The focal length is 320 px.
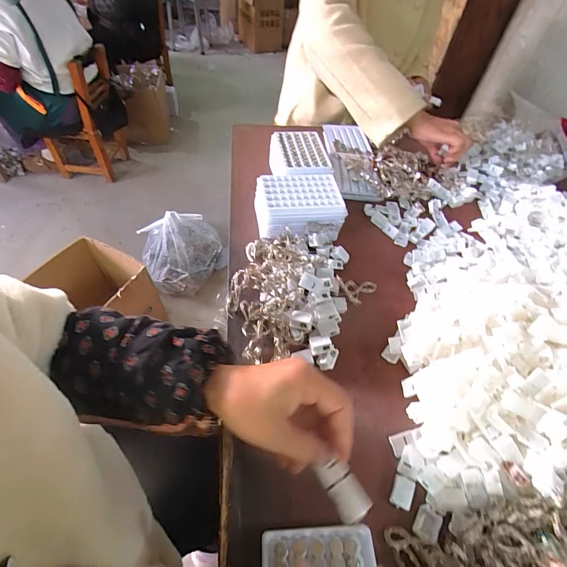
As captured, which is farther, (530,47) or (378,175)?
(530,47)

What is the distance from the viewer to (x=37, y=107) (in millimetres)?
1358

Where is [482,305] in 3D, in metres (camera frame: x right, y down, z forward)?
(0.246, 0.027, 0.390)

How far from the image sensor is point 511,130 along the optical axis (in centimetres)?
69.4

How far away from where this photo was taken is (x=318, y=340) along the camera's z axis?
1.259 ft

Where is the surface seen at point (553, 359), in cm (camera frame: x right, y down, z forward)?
(28.9, 8.1, 33.8)

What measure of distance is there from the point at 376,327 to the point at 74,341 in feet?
1.158

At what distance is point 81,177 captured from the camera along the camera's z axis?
1686mm

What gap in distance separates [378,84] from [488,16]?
2.744 feet

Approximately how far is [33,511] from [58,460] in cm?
2.7

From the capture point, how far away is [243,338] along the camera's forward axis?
40.7 cm

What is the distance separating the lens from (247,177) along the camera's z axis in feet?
2.039

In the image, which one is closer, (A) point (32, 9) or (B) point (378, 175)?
(B) point (378, 175)

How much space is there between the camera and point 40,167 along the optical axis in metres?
1.678

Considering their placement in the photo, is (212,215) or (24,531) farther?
(212,215)

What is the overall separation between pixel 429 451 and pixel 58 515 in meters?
0.318

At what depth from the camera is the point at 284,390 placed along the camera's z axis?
0.247m

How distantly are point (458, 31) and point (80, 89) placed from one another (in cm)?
146.8

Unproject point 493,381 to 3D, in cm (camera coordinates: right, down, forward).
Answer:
(21.9, 10.2, 32.9)

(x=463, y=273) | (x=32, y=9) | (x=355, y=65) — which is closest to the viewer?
(x=463, y=273)

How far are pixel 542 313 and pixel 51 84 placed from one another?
5.737 feet

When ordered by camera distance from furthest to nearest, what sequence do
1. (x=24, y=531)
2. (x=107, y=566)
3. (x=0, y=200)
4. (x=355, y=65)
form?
1. (x=0, y=200)
2. (x=355, y=65)
3. (x=107, y=566)
4. (x=24, y=531)

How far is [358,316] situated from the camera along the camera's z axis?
0.447m
